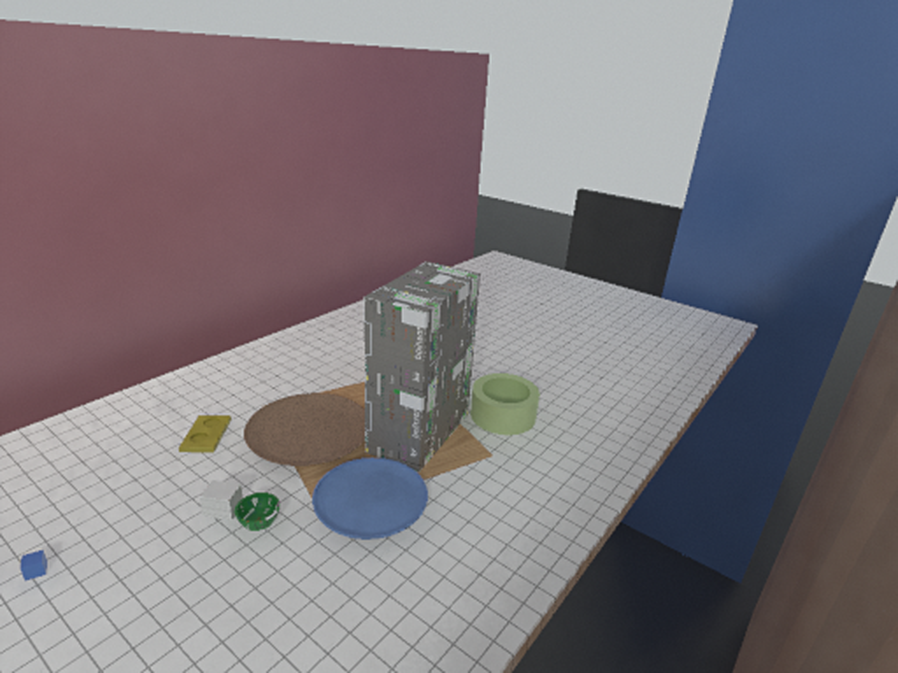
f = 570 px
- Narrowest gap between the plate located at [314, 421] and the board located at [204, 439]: 33 mm
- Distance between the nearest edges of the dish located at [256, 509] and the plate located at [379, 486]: 38 mm
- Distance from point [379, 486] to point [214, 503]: 200 mm
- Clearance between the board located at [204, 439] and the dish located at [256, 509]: 132 mm
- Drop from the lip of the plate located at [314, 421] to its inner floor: 12 mm
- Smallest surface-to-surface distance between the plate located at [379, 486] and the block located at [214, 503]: 85 mm
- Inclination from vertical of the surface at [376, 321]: 0 deg
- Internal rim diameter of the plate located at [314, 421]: 177 mm
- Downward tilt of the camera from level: 26 deg
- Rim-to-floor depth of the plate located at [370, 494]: 10 mm
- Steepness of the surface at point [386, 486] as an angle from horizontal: 0 deg
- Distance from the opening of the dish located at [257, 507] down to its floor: 16 mm
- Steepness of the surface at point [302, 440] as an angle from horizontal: 0 deg
